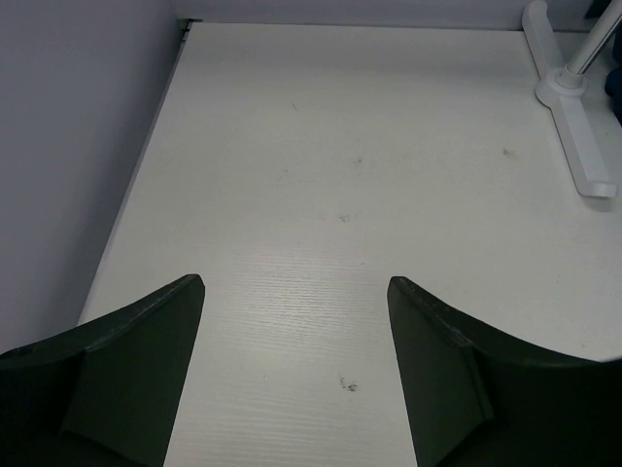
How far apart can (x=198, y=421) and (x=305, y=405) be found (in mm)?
101

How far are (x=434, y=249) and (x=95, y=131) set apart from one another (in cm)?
42.5

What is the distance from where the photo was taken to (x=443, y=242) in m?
0.431

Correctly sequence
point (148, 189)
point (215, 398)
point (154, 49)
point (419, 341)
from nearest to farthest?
point (419, 341), point (215, 398), point (148, 189), point (154, 49)

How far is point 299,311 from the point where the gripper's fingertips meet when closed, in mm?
256

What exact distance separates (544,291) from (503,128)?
0.231 metres

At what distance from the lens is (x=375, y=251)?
1.406ft

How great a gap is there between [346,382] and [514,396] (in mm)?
327

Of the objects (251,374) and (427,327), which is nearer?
(427,327)

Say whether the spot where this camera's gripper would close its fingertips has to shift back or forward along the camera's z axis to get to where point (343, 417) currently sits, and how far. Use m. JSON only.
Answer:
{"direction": "forward", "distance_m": 0.200}

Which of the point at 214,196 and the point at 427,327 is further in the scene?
the point at 214,196

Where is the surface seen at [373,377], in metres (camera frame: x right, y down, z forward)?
(0.064, 0.133, 0.366)

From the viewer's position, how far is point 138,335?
0.094 meters

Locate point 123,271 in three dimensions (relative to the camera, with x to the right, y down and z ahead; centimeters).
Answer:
(-20.8, 3.7, 42.9)

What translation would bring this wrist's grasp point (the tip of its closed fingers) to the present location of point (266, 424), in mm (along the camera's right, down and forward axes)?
(-32, 154, 200)

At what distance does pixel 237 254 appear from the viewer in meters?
0.434

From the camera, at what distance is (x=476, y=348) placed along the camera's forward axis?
76 millimetres

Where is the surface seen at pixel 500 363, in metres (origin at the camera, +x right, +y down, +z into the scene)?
(0.032, 0.021, 0.063)

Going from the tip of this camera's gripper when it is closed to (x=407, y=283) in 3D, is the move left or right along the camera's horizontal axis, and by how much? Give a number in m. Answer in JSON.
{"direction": "right", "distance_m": 0.040}

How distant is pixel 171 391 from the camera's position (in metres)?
0.117

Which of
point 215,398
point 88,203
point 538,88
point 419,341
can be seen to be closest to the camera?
point 419,341

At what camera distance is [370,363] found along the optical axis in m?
0.372

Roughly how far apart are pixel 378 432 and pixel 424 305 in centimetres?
28.4

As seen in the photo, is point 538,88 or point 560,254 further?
point 538,88

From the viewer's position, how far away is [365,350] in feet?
1.239

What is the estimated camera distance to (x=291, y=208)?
460 millimetres

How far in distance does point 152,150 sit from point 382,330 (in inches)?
14.91
